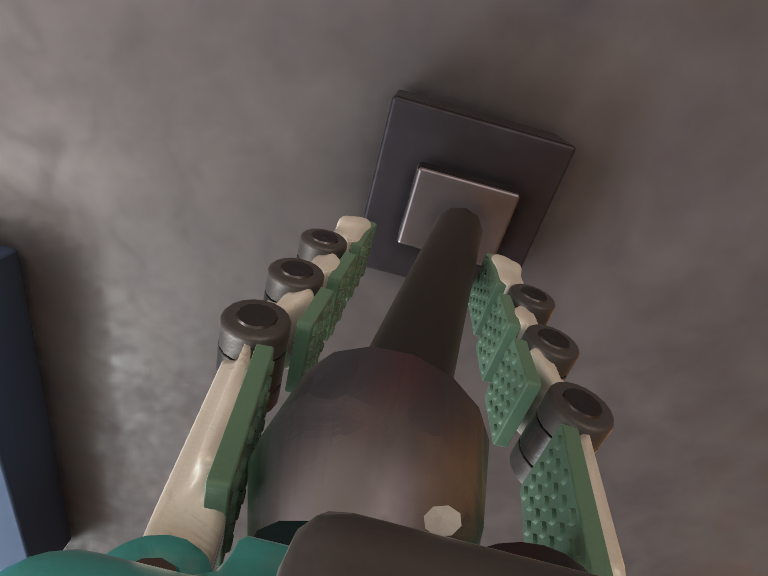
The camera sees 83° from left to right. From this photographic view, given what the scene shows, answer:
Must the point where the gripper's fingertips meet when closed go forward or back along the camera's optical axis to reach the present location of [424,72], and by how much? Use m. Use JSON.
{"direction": "forward", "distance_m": 0.078}

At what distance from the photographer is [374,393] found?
0.07 metres

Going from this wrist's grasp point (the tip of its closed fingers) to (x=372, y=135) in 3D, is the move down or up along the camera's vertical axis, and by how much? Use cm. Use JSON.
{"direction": "up", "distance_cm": 8.5}

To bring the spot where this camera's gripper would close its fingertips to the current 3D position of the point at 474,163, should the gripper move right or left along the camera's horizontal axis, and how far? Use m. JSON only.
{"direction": "right", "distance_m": 0.033}

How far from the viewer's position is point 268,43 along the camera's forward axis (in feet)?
0.75

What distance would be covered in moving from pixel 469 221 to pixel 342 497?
0.14 meters

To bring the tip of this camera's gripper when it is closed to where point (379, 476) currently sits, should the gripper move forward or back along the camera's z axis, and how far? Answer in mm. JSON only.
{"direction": "back", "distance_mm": 91}

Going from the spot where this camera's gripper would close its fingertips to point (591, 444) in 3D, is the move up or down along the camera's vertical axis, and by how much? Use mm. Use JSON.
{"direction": "down", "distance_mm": 32}

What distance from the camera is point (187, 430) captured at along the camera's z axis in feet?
1.24

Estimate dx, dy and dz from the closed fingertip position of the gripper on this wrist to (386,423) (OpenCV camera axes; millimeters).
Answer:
(-11, 20, -88)

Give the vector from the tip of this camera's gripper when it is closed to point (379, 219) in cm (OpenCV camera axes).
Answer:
(-1.4, -3.5, 7.9)

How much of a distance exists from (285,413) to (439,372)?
0.03 m

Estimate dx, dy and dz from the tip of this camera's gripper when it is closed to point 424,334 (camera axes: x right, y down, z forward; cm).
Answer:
(-0.2, 1.2, -4.9)

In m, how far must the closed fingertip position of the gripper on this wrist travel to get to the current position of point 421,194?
0.07

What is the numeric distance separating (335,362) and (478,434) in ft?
0.09

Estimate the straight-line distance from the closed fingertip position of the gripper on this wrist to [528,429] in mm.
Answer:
63

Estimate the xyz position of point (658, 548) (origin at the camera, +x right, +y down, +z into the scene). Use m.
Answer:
(0.250, 0.237, 0.396)

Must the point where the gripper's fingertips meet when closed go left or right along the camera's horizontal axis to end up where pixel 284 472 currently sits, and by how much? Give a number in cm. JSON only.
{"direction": "left", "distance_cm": 2.5}

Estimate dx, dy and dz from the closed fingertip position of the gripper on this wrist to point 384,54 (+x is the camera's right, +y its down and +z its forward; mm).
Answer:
(-11, -120, 76)

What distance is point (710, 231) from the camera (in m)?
0.25
